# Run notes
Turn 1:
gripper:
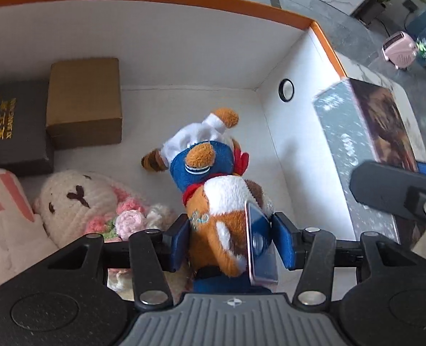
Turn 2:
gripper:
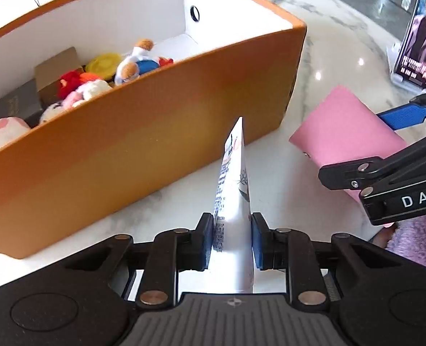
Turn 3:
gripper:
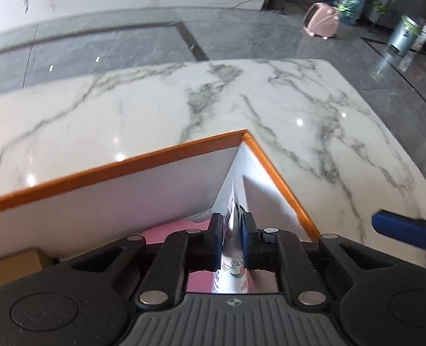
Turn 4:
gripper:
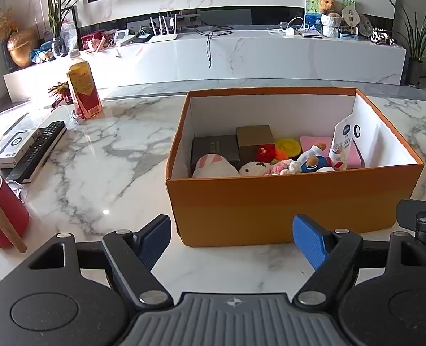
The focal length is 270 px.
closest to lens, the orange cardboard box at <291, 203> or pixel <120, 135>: orange cardboard box at <291, 203>
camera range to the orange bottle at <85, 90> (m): 0.590
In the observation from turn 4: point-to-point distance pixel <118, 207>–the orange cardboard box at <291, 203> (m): 0.259
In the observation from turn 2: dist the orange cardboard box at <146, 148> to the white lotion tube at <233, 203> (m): 0.074
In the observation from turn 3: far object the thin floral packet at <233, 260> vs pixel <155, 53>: pixel <155, 53>
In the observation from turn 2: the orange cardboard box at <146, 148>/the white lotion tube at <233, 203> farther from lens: orange cardboard box
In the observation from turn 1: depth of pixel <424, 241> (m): 0.304
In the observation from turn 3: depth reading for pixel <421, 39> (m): 2.170
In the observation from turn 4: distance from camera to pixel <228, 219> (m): 0.295
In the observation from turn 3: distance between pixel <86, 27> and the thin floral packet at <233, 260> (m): 1.350
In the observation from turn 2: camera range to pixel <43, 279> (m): 0.062
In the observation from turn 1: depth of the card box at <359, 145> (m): 0.103
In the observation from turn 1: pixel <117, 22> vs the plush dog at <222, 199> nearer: plush dog at <222, 199>
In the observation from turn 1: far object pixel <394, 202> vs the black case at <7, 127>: black case at <7, 127>
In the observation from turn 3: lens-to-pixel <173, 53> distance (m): 1.063
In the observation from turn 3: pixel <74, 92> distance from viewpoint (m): 0.311
